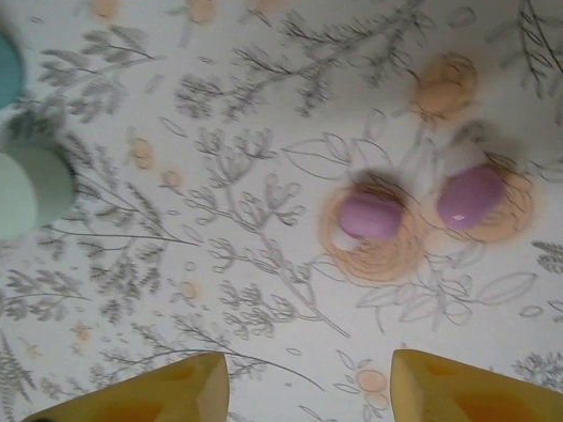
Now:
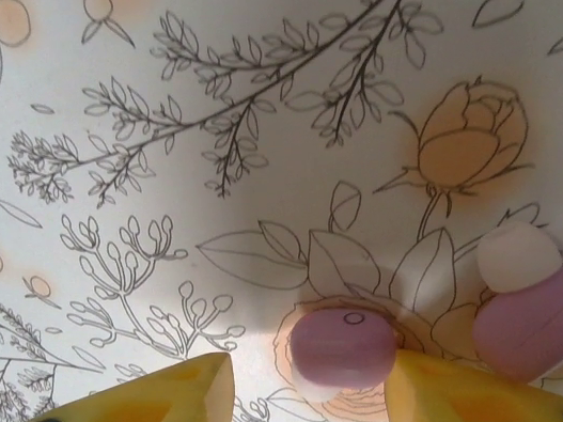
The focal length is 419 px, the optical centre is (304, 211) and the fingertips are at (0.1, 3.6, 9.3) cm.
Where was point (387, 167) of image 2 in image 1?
[401, 101]
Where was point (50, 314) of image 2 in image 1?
[174, 200]
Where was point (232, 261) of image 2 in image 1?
[303, 159]
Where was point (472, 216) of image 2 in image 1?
[446, 132]
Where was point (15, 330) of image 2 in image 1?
[146, 213]
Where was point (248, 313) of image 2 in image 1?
[308, 196]
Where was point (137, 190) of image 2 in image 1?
[253, 112]
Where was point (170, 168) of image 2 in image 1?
[276, 98]
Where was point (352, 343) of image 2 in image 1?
[371, 215]
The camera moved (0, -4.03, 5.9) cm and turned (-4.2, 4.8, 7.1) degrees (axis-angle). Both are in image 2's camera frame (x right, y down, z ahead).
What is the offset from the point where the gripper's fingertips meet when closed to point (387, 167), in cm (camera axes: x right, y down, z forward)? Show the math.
In image 1: (401, 101)
Lens distortion: small
With the camera's turn undone = (401, 101) rotated by (4.2, -4.8, -7.1) degrees = (350, 60)
Disparity in y = 60 - 167 = -107 px
Pixels from centre = 60 - 211 = -151 px
Depth = (focal length * move down - pixels from centre * move ahead) / disparity = (419 * (-4.03) - (-151) * 5.9) / (-107) = (-1688.57 - (-890.9)) / (-107) = -797.67 / (-107) = 7.5 cm
Right of the camera = (x - centre x) * depth / focal length = (387 - 304) * 7.5 / 419 = 1.5 cm
Down from the camera = (y - centre y) * depth / focal length = (167 - 211) * 7.5 / 419 = -0.8 cm
From the fingertips = (right, down, depth) - fingertips = (1.5, -0.8, 7.5) - (0.1, 3.6, 9.3) = (1.4, -4.4, -1.8) cm
Between the fingers? no
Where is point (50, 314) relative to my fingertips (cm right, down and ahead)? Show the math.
In image 1: (174, 200)
Lens distortion: small
With the camera's turn undone = (174, 200) rotated by (4.2, -4.8, -7.1) degrees = (132, 187)
Disparity in y = 187 - 314 = -127 px
Pixels from centre = 187 - 211 = -24 px
Depth = (focal length * move down - pixels from centre * move ahead) / disparity = (419 * (-4.03) - (-24) * 5.9) / (-127) = (-1688.57 - (-141.6)) / (-127) = -1546.97 / (-127) = 12.2 cm
Right of the camera = (x - centre x) * depth / focal length = (50 - 304) * 12.2 / 419 = -7.4 cm
Down from the camera = (y - centre y) * depth / focal length = (314 - 211) * 12.2 / 419 = 3.0 cm
From the fingertips = (right, down, depth) - fingertips = (-7.4, 3.0, 12.2) - (0.1, 3.6, 9.3) = (-7.5, -0.6, 2.9) cm
Between the fingers? no
